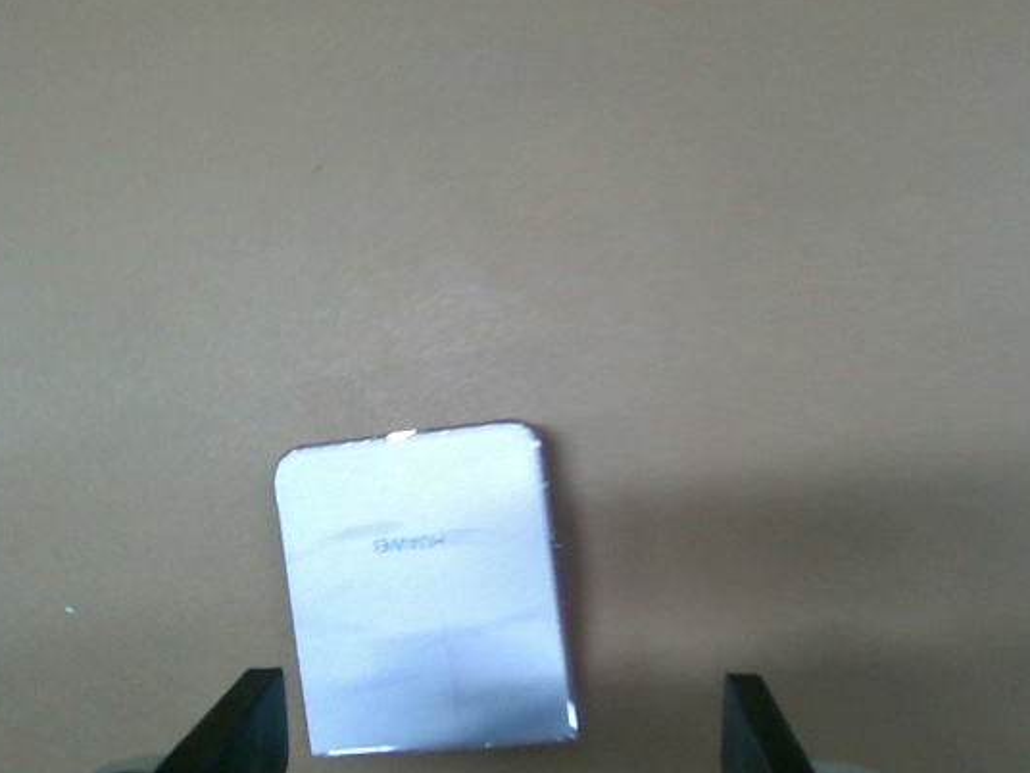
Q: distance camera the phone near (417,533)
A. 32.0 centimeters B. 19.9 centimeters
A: B
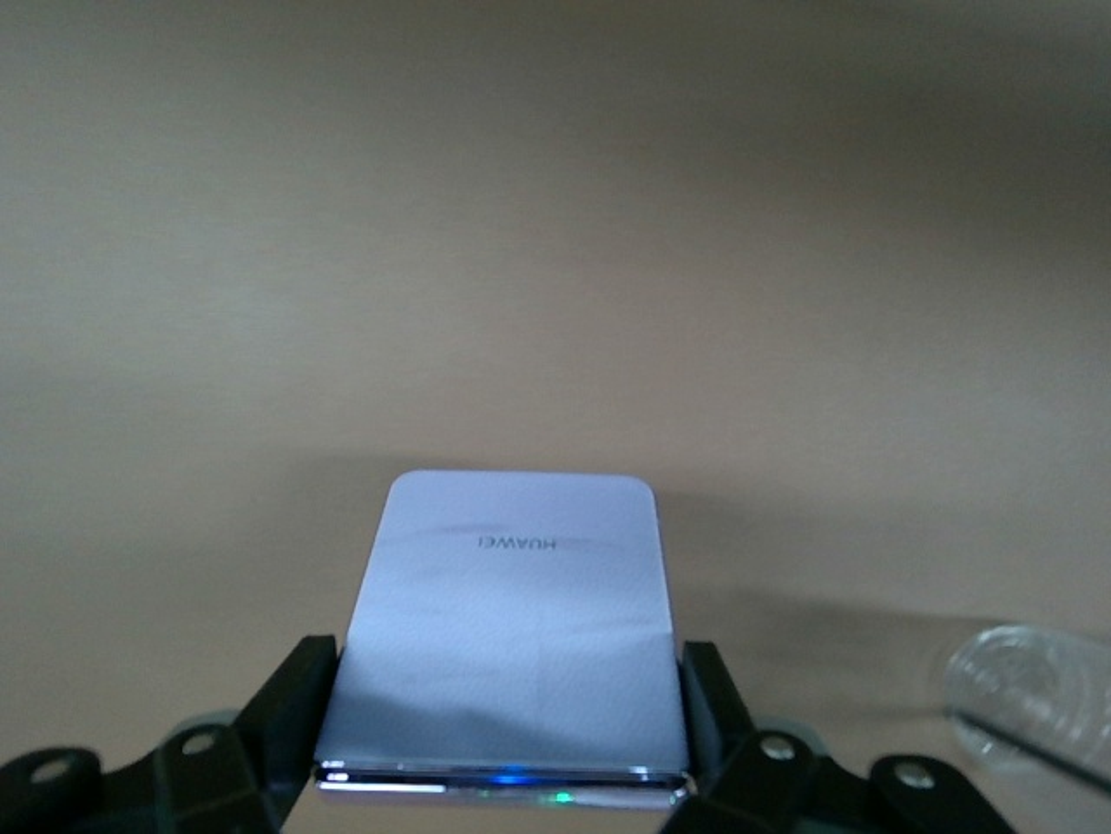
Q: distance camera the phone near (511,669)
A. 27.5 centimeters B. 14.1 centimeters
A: B
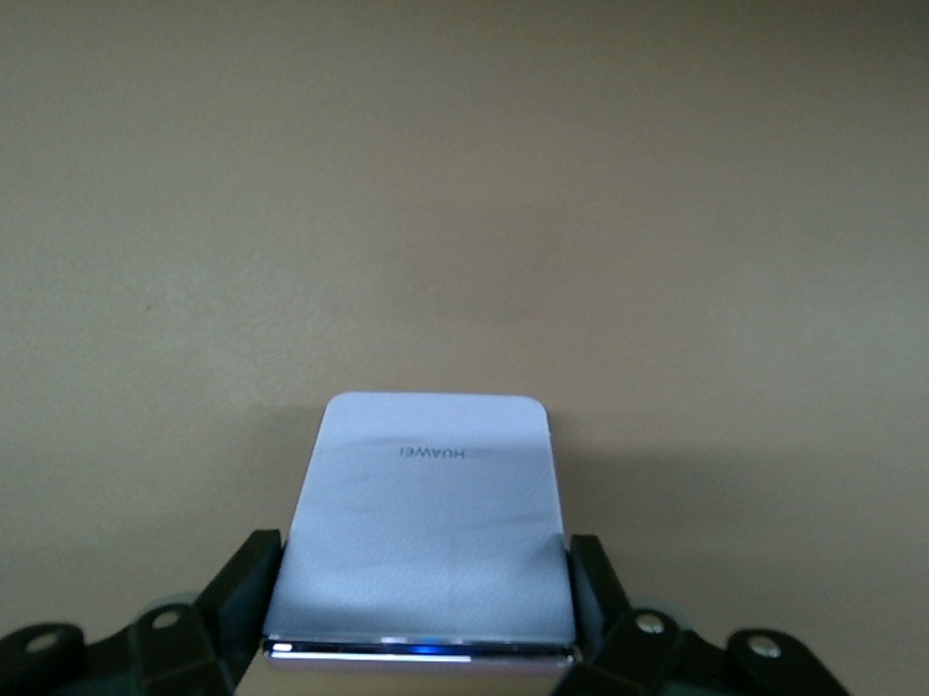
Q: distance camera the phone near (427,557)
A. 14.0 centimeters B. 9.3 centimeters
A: A
